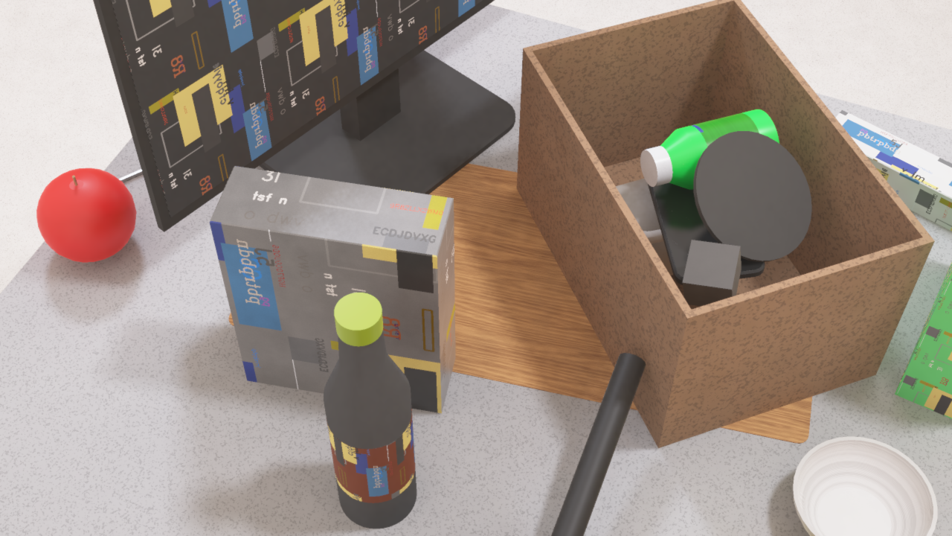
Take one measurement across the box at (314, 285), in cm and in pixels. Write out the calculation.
Real size ≈ 17.6 cm
Edges: (221, 272), (454, 306)
Size in pixels = √((454 − 221)² + (306 − 272)²) = 235 px
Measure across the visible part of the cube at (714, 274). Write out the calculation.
Real size ≈ 3.9 cm
Edges: (685, 271), (738, 278)
Size in pixels = √((738 − 685)² + (278 − 271)²) = 53 px
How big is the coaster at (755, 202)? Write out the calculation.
Real size ≈ 10.4 cm
Edges: (722, 135), (782, 256)
Size in pixels = √((782 − 722)² + (256 − 135)²) = 135 px
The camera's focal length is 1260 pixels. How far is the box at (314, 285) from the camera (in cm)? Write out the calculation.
Distance = focal length × real size / size in pixels = 1260 × 17.6 / 235 = 94.4 cm
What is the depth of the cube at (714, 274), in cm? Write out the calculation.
Distance = focal length × real size / size in pixels = 1260 × 3.9 / 53 = 92.7 cm
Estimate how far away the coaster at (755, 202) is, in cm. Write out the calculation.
Distance = focal length × real size / size in pixels = 1260 × 10.4 / 135 = 97.1 cm
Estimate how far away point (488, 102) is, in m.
1.233
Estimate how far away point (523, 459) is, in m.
0.989
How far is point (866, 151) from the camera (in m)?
1.156
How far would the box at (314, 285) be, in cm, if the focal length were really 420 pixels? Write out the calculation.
Distance = focal length × real size / size in pixels = 420 × 17.6 / 235 = 31.5 cm
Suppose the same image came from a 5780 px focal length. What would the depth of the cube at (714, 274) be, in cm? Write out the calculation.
Distance = focal length × real size / size in pixels = 5780 × 3.9 / 53 = 425.3 cm
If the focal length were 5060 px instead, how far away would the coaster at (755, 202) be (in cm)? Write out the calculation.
Distance = focal length × real size / size in pixels = 5060 × 10.4 / 135 = 389.8 cm
